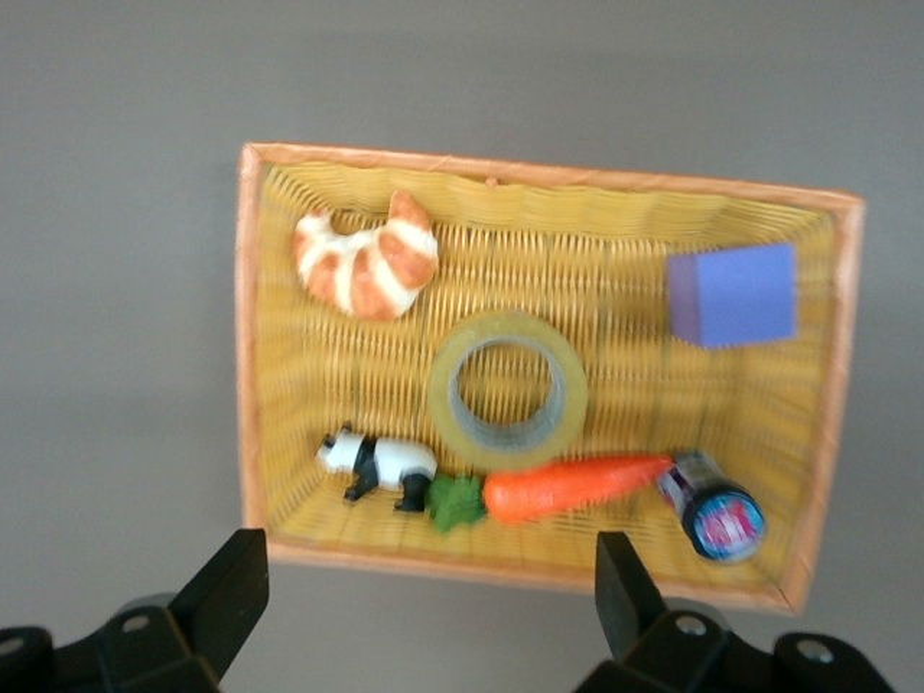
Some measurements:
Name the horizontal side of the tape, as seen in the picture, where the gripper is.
left
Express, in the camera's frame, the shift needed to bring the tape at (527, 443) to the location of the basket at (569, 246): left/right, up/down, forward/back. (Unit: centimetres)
3.3 right, then 14.5 up, then 1.4 forward
